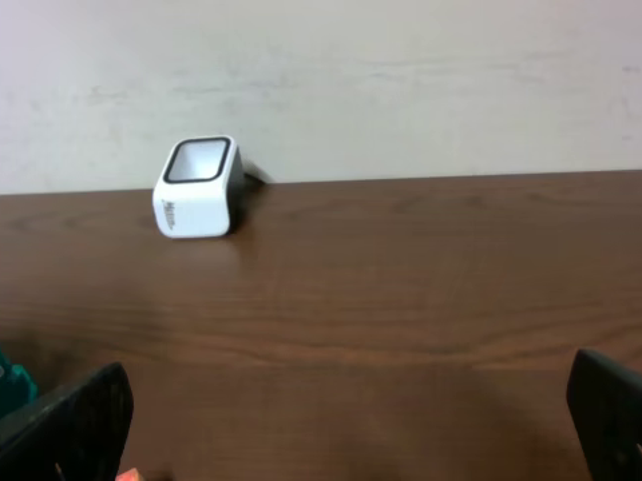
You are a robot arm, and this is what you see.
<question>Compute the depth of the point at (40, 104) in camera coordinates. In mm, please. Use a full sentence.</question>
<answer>The point at (40, 104) sits 625 mm from the camera.</answer>
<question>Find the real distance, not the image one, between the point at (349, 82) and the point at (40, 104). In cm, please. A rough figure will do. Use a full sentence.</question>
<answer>The segment joining the point at (349, 82) and the point at (40, 104) has a length of 44 cm.</answer>
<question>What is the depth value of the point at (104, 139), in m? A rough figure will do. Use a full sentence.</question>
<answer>Measured from the camera, the point at (104, 139) is 0.64 m away.</answer>
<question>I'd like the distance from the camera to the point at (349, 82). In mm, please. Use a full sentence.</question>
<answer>The range from the camera to the point at (349, 82) is 541 mm.</answer>
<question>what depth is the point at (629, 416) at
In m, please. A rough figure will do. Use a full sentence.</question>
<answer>The point at (629, 416) appears at a camera distance of 0.07 m.</answer>
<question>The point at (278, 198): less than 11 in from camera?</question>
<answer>No</answer>
